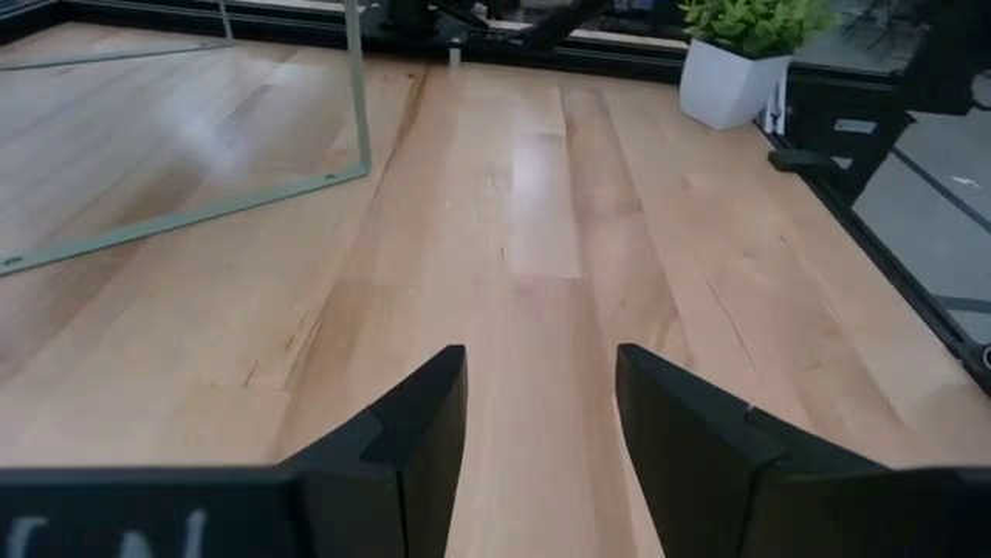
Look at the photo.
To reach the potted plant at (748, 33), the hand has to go right.
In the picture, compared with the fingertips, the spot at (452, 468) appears lower.
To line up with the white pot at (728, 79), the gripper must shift right.
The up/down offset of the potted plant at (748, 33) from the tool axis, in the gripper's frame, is 11.0 cm up.
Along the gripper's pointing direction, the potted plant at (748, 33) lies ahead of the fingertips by 36.2 cm.
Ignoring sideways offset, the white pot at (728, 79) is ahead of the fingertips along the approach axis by 37.6 cm.
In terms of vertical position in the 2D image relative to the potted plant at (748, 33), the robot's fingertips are further down.
